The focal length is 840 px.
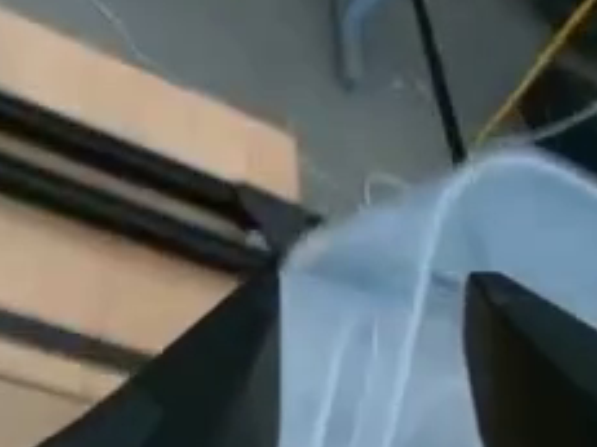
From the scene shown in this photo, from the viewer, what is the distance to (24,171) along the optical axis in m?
0.521

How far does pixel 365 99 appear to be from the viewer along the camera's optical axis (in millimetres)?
2585

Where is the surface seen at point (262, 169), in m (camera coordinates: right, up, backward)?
(-0.029, 0.044, -0.659)

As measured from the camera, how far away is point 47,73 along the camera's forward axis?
1.967 ft

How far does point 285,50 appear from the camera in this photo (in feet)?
8.254

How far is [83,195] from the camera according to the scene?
0.535 metres

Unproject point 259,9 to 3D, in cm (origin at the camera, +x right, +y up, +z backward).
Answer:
(-12.4, 67.8, -258.7)

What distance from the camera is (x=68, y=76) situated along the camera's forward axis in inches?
24.02

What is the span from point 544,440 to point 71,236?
47.8 cm

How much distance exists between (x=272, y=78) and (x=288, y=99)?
0.273ft

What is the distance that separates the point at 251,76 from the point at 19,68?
179.1cm

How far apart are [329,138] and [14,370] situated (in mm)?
1944

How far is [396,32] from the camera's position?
300.4cm

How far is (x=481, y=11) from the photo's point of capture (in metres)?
3.574

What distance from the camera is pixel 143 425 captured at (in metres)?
0.066

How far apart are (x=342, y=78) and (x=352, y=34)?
8.61 inches

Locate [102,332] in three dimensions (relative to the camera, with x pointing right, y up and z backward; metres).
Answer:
(-0.116, -0.063, -0.497)
